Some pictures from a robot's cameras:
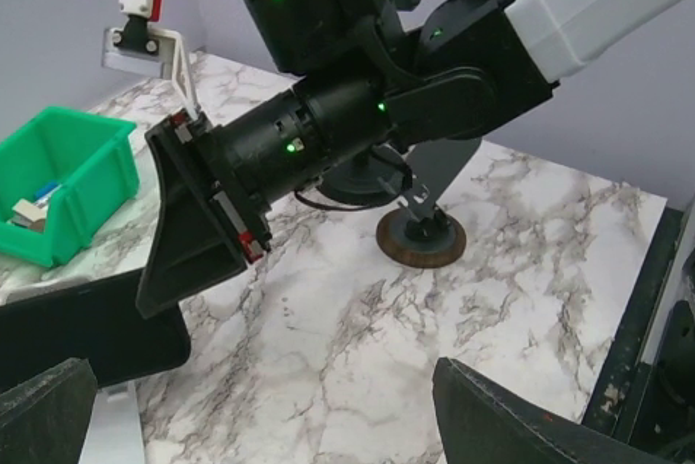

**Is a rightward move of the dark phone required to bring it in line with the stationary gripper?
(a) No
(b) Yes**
(b) Yes

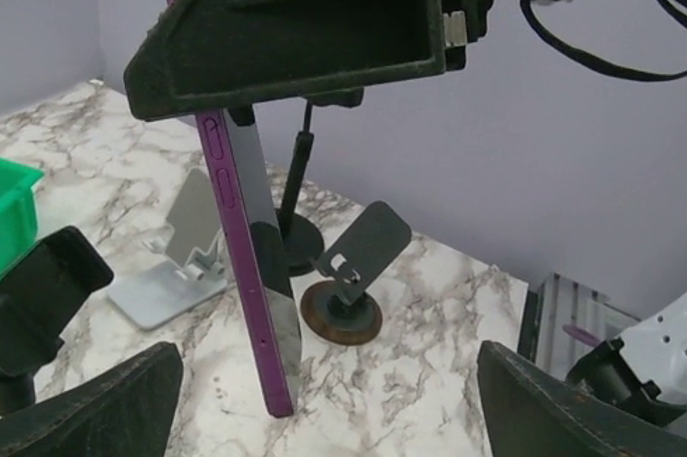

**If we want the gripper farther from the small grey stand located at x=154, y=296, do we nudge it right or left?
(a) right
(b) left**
(a) right

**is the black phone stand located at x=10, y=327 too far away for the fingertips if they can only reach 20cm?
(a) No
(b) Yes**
(a) No

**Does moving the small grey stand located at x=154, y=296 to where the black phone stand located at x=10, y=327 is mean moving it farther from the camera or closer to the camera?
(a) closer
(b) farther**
(a) closer

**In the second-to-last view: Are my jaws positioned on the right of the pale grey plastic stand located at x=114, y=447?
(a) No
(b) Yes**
(b) Yes

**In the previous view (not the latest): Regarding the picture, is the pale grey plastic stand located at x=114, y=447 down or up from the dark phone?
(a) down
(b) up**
(a) down

